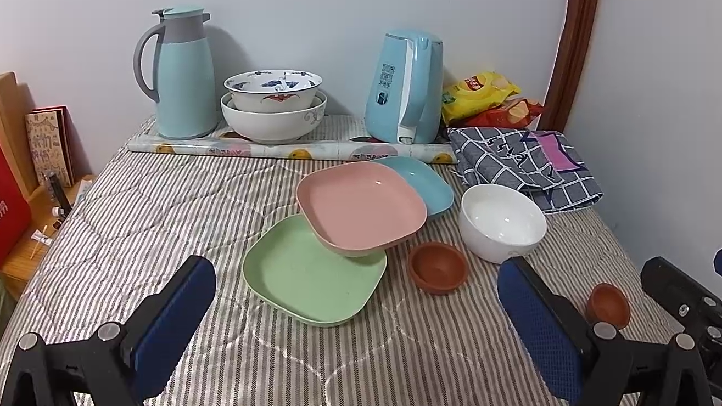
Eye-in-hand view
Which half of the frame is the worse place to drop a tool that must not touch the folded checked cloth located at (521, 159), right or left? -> Right
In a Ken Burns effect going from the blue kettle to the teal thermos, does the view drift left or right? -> Left
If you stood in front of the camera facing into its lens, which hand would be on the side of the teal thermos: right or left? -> Right
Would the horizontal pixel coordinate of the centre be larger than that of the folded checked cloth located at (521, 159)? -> No
